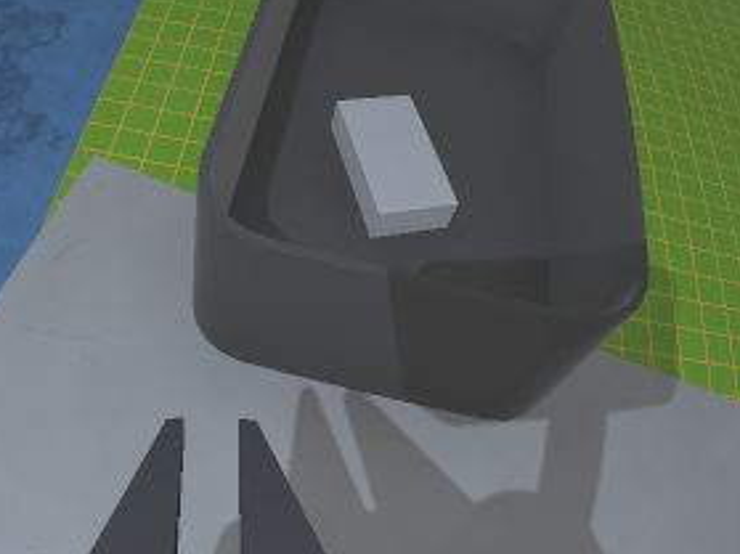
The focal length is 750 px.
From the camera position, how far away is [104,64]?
1339mm

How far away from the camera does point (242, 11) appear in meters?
0.421

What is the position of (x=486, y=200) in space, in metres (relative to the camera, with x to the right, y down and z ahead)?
(0.059, -0.038, 0.377)

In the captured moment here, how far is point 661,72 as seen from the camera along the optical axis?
47.6cm

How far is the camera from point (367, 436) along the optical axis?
30.3 centimetres

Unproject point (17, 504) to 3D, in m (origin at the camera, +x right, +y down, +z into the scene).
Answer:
(-0.129, 0.090, 0.254)

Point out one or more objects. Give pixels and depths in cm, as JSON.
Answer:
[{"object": "bin", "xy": [497, 125], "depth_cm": 40.7}, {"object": "box", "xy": [393, 165], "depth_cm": 34.8}]

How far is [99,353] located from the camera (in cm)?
29.4

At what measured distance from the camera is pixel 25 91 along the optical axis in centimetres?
126.6

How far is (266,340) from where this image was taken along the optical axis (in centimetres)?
28.7

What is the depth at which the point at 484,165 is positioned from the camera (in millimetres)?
389

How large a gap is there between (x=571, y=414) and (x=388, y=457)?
88 mm
